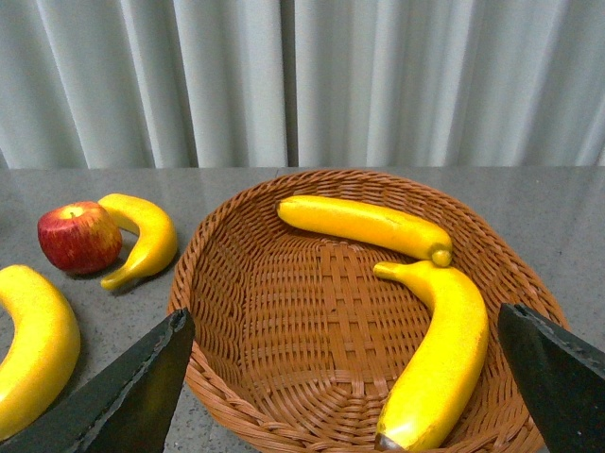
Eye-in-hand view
With respect to the fingers, the banana at pixel (36, 368) is located on the left.
The estimated depth of the banana at pixel (36, 368) from the camera is 0.24m.
Along the camera's viewing axis, the apple basket at pixel (305, 342) is 0.28m out.
To point right at the apple basket at pixel (305, 342), I need to shift 0.01m left and 0.15m down.
